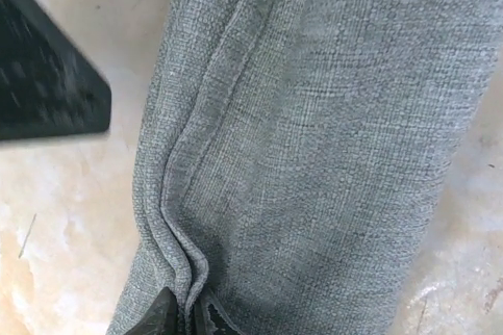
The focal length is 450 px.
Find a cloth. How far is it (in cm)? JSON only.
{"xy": [320, 77], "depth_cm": 11.5}
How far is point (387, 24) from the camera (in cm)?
10.6
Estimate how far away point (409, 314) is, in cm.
13.7
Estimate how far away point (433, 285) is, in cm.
13.3
